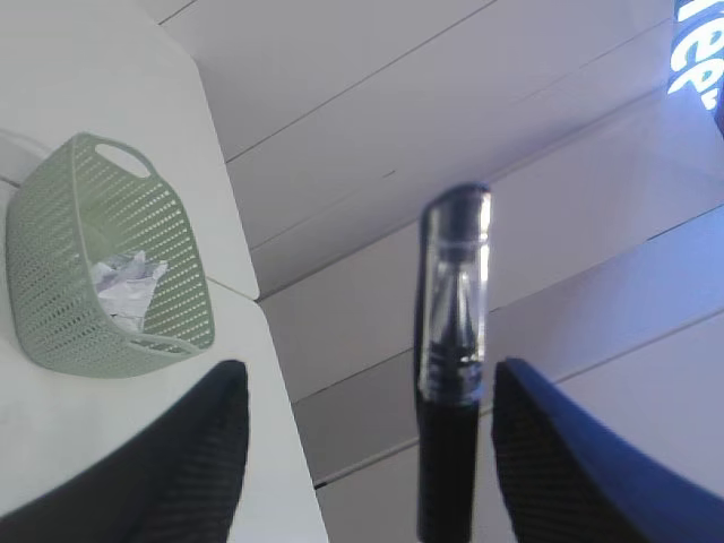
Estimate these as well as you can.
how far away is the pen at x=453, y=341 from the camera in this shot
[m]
0.089 m.
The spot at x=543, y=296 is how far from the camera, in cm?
175.7 cm from the camera.
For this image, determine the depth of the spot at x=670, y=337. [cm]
It's about 157.5 cm away.
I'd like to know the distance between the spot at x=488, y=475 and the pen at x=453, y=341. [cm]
It's about 165.0 cm.
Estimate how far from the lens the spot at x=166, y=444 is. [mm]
The depth is 85 mm.
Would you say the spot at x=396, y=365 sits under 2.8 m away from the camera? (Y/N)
Y
